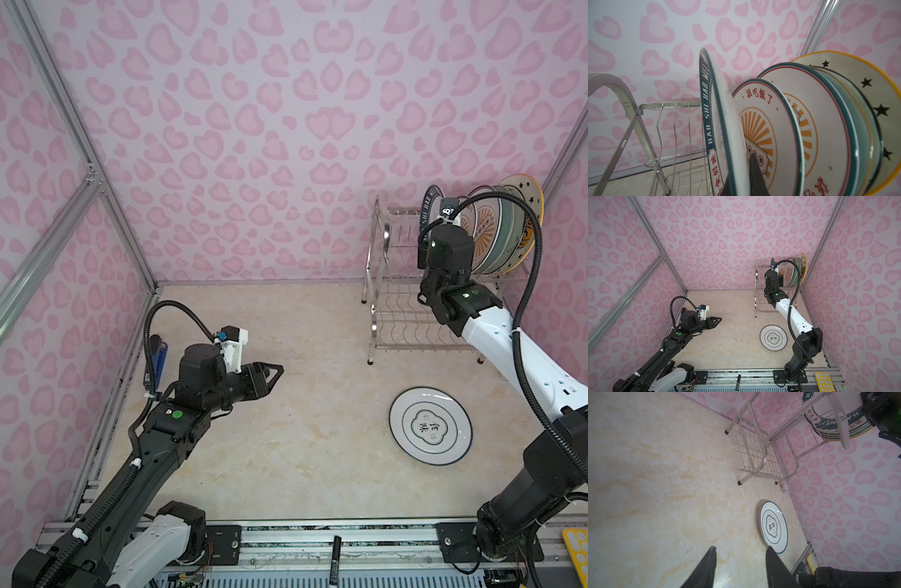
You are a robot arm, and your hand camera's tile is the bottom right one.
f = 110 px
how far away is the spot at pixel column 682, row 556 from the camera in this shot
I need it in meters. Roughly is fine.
Approx. 0.24 m.
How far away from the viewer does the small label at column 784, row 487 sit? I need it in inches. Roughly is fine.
Approx. 26 in.
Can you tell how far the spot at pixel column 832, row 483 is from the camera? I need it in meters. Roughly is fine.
Approx. 0.63 m.
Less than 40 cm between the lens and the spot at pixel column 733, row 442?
No.
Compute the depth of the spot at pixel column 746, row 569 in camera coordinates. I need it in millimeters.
Approx. 328 mm.
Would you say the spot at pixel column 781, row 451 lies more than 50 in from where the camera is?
No.
